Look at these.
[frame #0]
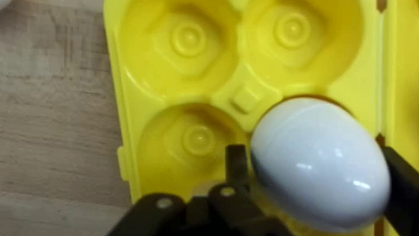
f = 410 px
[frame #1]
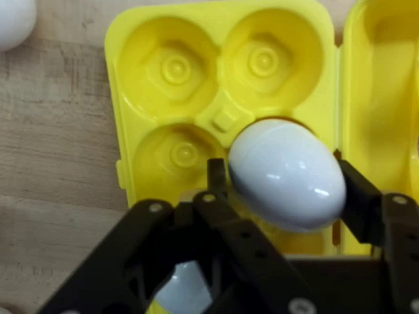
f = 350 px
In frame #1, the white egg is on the right.
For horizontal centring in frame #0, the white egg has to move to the left.
